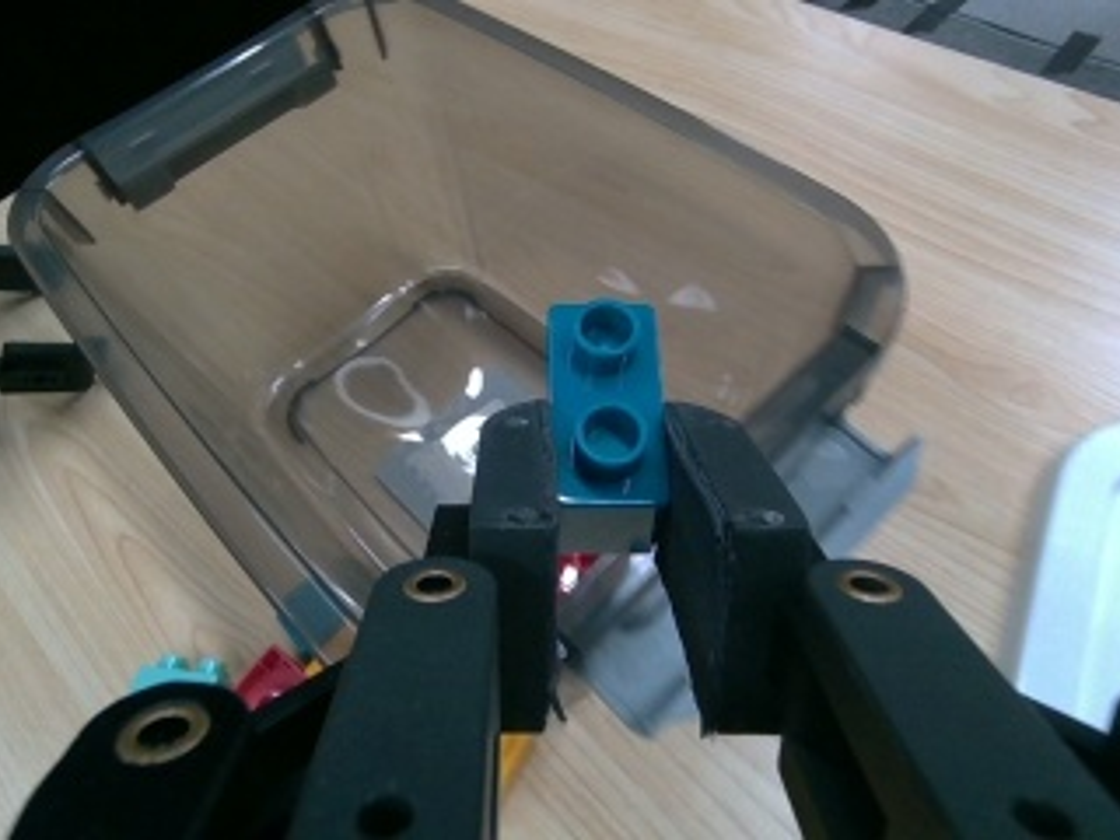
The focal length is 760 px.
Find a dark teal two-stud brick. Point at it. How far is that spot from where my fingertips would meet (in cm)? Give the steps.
Where the fingertips would meet: pixel (604, 463), depth ≈ 11.2 cm
Dark teal two-stud brick: pixel (603, 425), depth ≈ 10.5 cm
Ahead = object depth - fingertip depth = 10.5 - 11.2 = -0.7 cm
Right of the fingertips ≈ -0.1 cm
Down from the fingertips ≈ -0.6 cm
Straight-line distance = √(ahead² + right² + down²) = √((-0.7)² + (-0.1)² + (-0.6)²) = 0.9 cm
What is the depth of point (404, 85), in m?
0.303
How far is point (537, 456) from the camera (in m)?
0.091
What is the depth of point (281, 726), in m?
0.064
